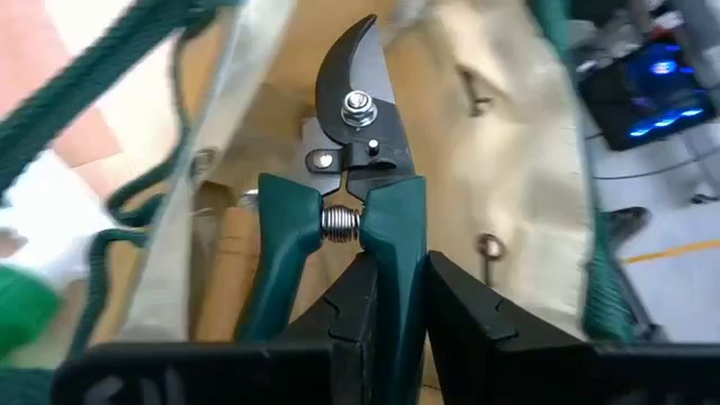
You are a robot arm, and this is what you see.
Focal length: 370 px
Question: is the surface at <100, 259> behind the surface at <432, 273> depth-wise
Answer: yep

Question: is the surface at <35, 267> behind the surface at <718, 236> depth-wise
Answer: nope

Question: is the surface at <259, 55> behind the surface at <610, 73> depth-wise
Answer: nope

